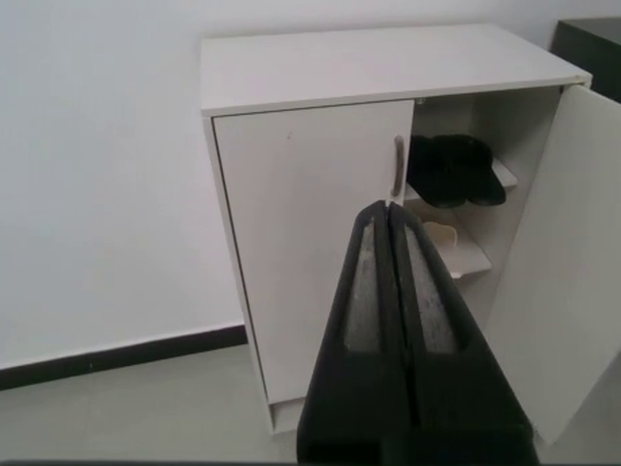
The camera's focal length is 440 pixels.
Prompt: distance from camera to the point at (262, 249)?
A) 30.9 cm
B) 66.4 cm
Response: B)

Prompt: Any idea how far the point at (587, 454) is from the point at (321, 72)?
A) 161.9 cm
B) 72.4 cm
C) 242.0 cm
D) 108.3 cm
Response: D)

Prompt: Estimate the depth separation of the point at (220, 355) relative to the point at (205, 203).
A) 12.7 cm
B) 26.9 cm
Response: B)

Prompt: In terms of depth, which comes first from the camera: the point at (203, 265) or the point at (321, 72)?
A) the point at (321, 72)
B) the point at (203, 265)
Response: A)

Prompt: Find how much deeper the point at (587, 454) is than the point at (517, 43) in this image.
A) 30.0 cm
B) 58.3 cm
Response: A)

